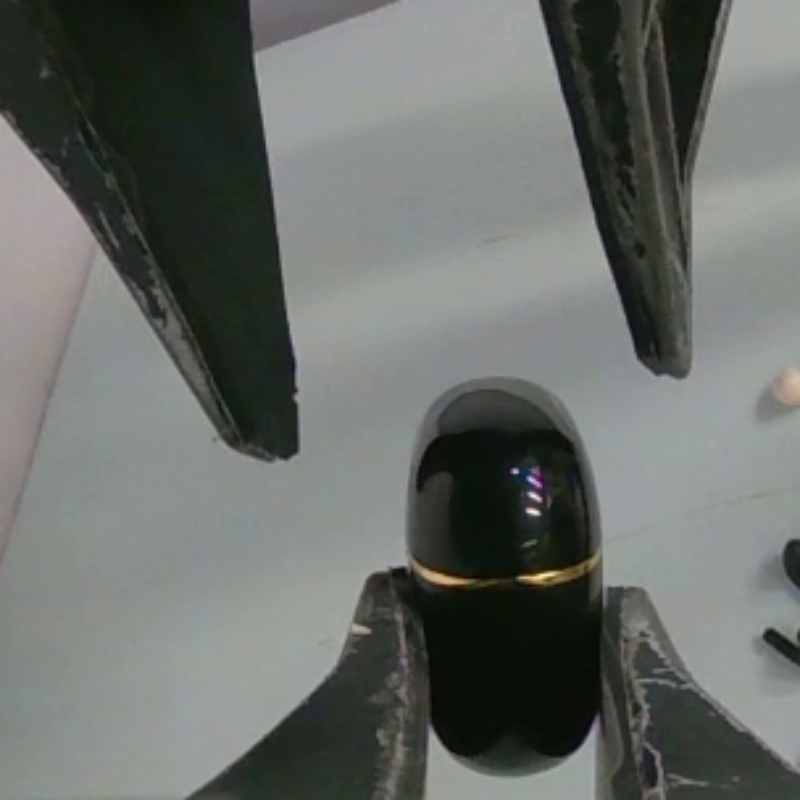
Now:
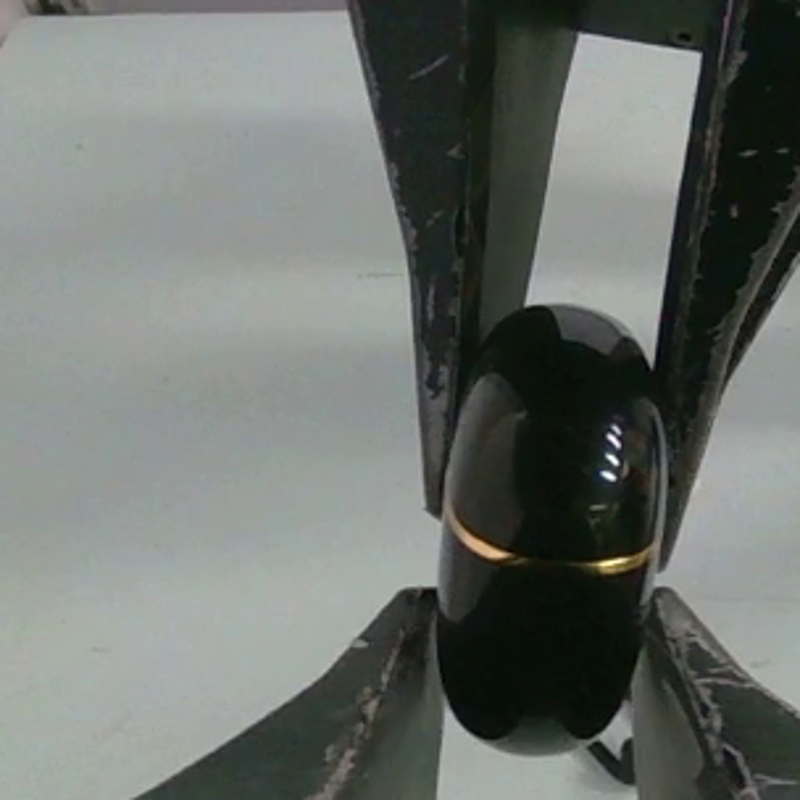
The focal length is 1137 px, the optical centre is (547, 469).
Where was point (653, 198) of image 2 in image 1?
[742, 85]
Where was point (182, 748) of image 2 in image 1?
hidden
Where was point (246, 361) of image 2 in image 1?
[394, 349]
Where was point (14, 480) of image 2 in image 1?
[224, 504]
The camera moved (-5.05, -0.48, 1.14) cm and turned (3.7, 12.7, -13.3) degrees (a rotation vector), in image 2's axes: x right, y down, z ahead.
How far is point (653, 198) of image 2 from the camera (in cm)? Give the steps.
In image 1: (742, 85)
Lens distortion: small
Without the rotation = (742, 85) rotated by (-3.7, -12.7, 13.3) degrees = (560, 196)
Disparity in x = 560 − 653 = -93 px
Pixels from centre = 560 − 547 = 13 px
Depth = (focal length × move right − pixels from centre × move ahead) ÷ disparity = (1137 × (-5.05) − 13 × 1.14) ÷ (-93) = (-5741.85 − 14.82) ÷ (-93) = -5756.67 ÷ (-93) = 61.9 cm
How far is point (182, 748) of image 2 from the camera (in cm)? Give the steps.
In image 1: hidden, so can't triangulate
Estimated depth ≈ 46.0 cm
